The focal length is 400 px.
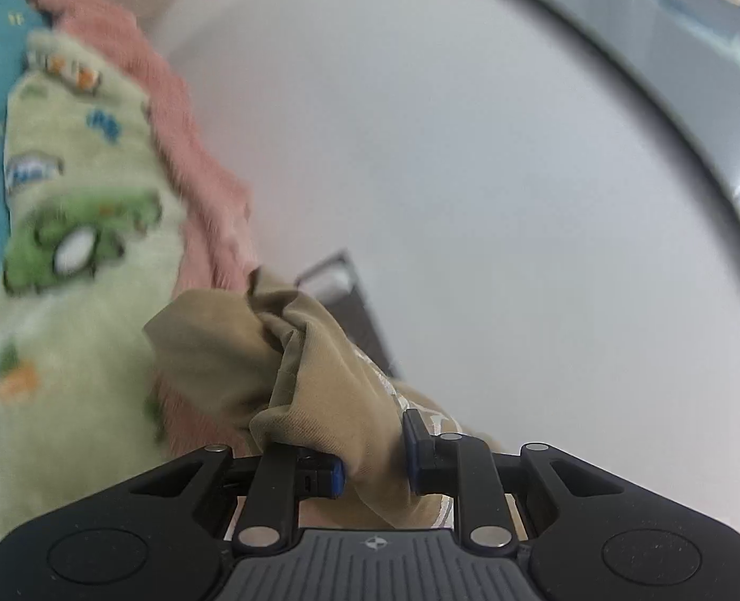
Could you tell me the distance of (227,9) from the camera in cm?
83.4

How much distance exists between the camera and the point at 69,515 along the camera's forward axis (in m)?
0.05

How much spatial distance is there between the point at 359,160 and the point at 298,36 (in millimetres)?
388

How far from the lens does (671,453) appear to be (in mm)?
351

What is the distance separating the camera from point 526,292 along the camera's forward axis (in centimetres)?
45.2

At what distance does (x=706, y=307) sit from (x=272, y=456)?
521 millimetres

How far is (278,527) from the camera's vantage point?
6.0cm

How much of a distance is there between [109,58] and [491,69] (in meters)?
0.59

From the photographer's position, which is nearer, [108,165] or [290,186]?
[108,165]

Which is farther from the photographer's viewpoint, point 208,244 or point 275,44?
point 275,44

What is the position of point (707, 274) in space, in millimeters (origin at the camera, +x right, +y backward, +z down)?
(426, -365, -43)

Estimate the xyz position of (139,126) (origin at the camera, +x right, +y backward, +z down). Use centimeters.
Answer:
(-31.9, -44.3, -24.7)

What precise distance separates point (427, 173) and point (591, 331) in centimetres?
29.9

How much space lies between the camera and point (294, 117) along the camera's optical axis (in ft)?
2.07

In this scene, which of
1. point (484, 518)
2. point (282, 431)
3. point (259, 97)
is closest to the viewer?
point (484, 518)

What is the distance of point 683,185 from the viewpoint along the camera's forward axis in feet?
1.28

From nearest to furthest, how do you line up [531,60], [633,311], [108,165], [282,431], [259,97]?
[282,431] → [108,165] → [633,311] → [531,60] → [259,97]

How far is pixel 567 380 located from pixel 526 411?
0.06 metres

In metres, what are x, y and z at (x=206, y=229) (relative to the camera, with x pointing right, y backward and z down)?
(-0.173, -0.391, -0.077)

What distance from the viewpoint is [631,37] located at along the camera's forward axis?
41.7cm

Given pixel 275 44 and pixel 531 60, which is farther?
pixel 275 44

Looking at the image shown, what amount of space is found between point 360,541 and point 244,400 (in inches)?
3.23

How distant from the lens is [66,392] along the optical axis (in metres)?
0.20
